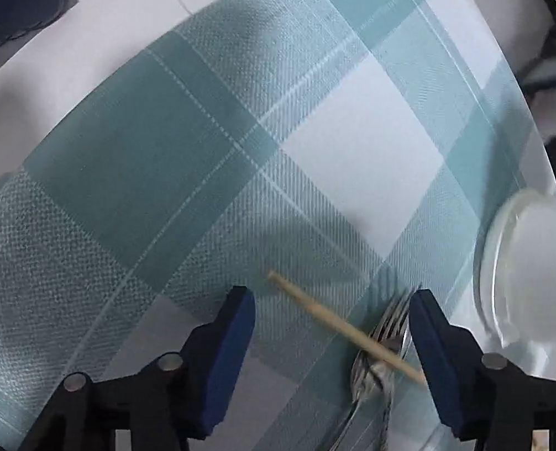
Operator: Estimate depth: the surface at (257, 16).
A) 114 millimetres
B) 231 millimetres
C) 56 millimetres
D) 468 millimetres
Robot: A
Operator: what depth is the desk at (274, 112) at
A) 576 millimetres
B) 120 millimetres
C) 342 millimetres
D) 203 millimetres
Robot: B
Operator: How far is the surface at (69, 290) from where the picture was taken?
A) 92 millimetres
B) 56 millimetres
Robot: A
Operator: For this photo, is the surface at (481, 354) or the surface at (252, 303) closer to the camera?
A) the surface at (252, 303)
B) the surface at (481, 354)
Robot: B
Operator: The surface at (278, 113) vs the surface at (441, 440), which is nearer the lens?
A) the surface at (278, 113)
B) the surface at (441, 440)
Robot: A
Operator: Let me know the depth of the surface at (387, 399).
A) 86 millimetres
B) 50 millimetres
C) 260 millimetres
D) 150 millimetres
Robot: D
